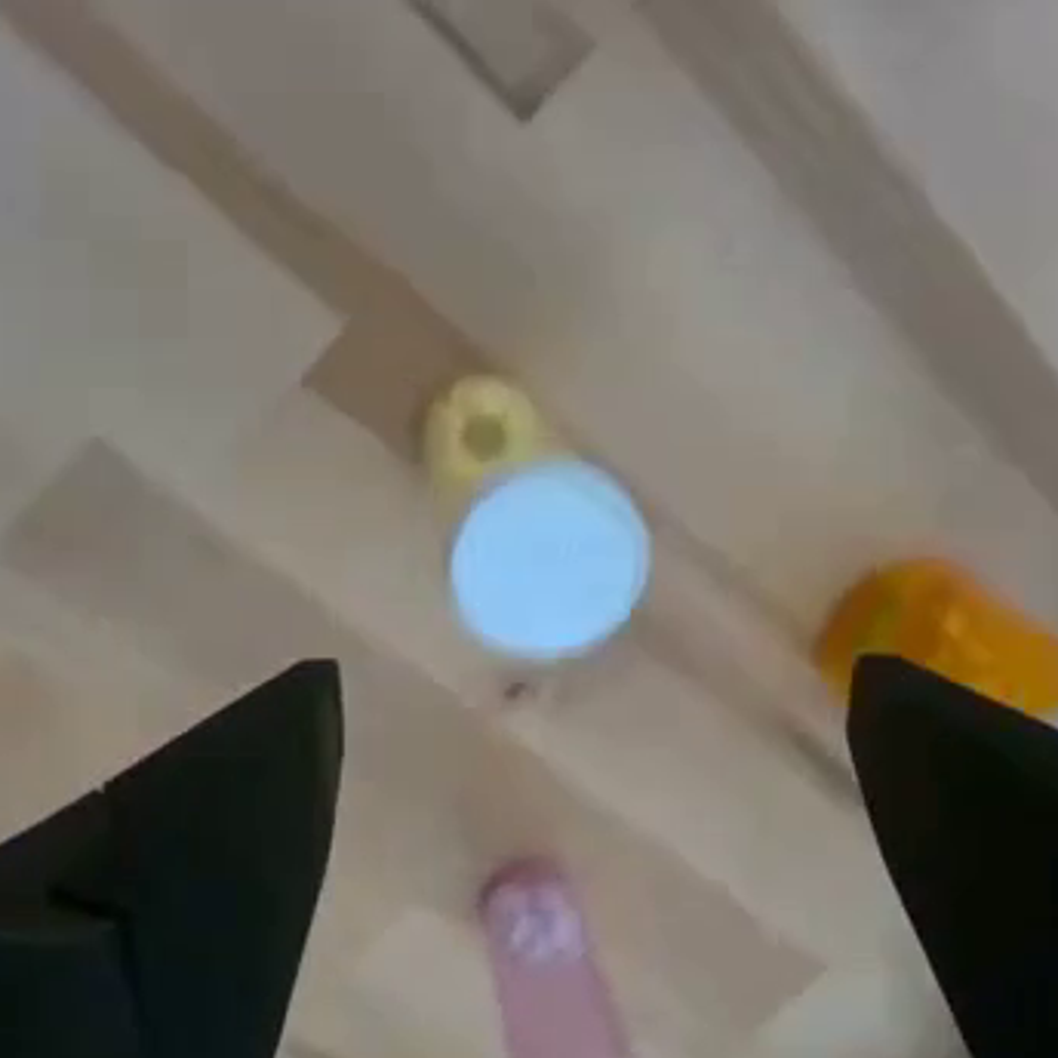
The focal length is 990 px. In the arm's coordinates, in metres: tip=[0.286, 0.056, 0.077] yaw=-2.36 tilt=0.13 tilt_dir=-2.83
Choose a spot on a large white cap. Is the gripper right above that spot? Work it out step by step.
Large white cap: pixel (548, 552)
Where the gripper would land: (593, 614)
Offset right in the picture ≈ -0.006 m
Offset up in the picture ≈ 0.009 m
Picture right, in the arm's axes = (cos(yaw), sin(yaw)) = (cos(-2.36), sin(-2.36)) = (-0.710, -0.704)
Picture up, in the arm's axes = (-sin(yaw), cos(yaw)) = (0.704, -0.710)
Move = offset right · picture right + offset up · picture up = -0.006 · (-0.710, -0.704) + 0.009 · (0.704, -0.710) = (0.011, -0.002) m
New position = tip + move = (0.286, 0.056) + (0.011, -0.002) = (0.297, 0.054) m
Distance to move = √(0.011² + (-0.002)²) = 0.011 m
Lined up (within 0.02 m)? 0.011 < 0.02, so yes
